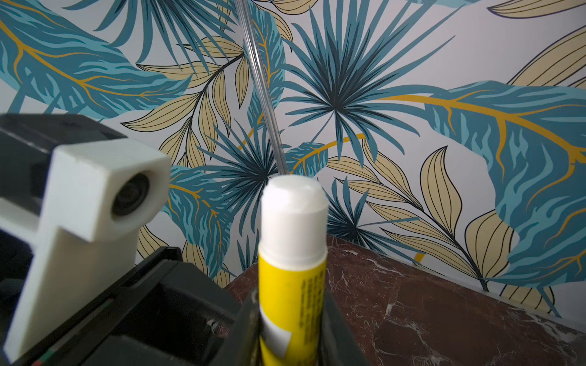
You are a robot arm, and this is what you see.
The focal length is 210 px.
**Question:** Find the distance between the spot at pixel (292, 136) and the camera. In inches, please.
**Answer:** 31.9

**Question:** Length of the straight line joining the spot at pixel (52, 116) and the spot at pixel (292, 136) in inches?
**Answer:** 29.8

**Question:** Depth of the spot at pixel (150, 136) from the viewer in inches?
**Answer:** 23.1

